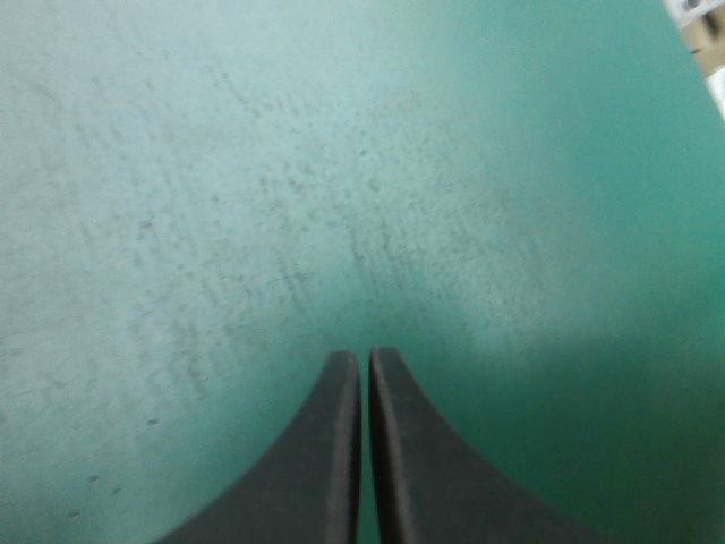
the surface at (240,486) distance from the surface at (159,423) ... 19.9 cm
3D dist the surface at (205,288) to the surface at (154,230) ... 3.8 cm
depth to the surface at (159,423) ... 24.9 cm
further back: the surface at (240,486) or the surface at (219,466) ... The surface at (219,466)
measured distance the surface at (96,468) to the surface at (219,466) ... 5.3 cm
camera range to the surface at (96,468) ... 22.9 cm
depth reading for the surface at (205,288) ... 28.4 cm
